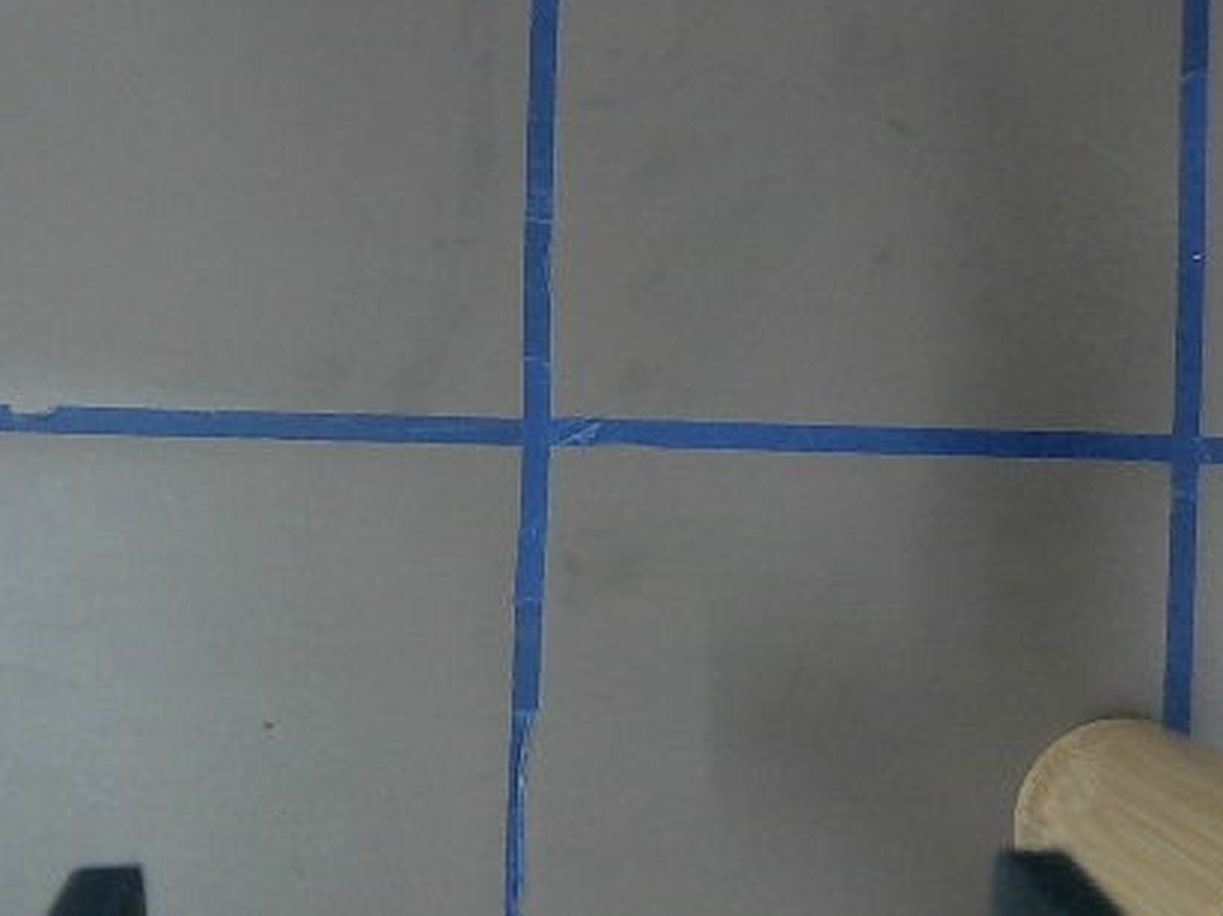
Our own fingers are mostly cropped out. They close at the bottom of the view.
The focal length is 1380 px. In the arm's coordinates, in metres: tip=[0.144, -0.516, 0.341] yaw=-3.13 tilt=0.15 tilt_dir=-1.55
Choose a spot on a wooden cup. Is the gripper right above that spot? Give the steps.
Wooden cup: at (1170, 819)
Where the gripper would land: (497, 596)
Gap right in the image ≈ 0.203 m
Gap up in the image ≈ -0.063 m
Image right, in the arm's axes = (cos(yaw), sin(yaw)) = (cos(-3.13), sin(-3.13)) = (-1.000, -0.012)
Image up, in the arm's axes = (-sin(yaw), cos(yaw)) = (0.012, -1.000)
Move = gap right × image right + gap up × image up = 0.203 × (-1.000, -0.012) + (-0.063) × (0.012, -1.000) = (-0.204, 0.061) m
Target = tip + move = (0.144, -0.516) + (-0.204, 0.061) = (-0.060, -0.455) m
Length of the move = √((-0.204)² + 0.061²) = 0.213 m
Lined up (within 0.02 m)? 0.213 ≥ 0.02, so no
